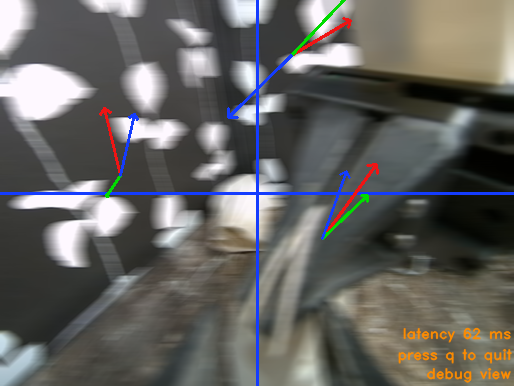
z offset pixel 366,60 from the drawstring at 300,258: 0.022 m
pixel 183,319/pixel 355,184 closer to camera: pixel 355,184
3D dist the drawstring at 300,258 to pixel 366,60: 0.083 m
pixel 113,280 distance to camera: 0.497 m
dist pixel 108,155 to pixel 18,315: 0.278 m
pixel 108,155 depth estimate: 0.454 m
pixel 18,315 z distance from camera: 0.372 m
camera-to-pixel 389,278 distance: 0.405 m
